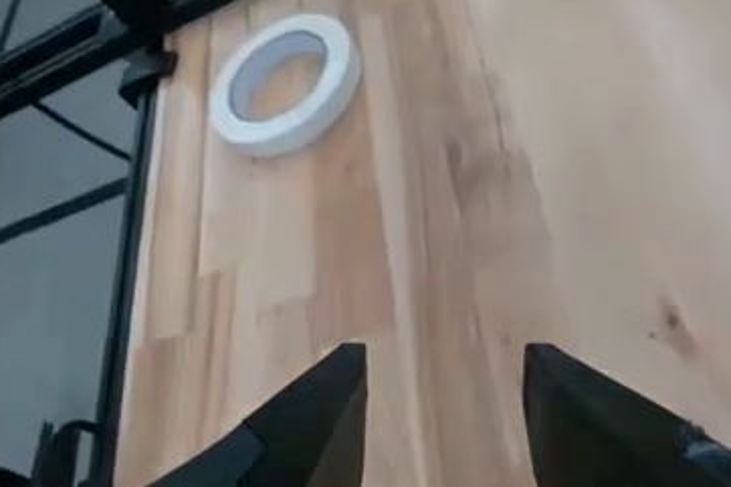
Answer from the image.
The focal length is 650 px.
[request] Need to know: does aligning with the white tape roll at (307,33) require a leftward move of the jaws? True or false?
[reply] true
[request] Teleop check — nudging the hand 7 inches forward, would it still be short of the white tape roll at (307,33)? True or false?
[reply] true
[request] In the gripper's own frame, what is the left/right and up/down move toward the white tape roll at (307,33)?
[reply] 2.6 inches left; 1.5 inches up
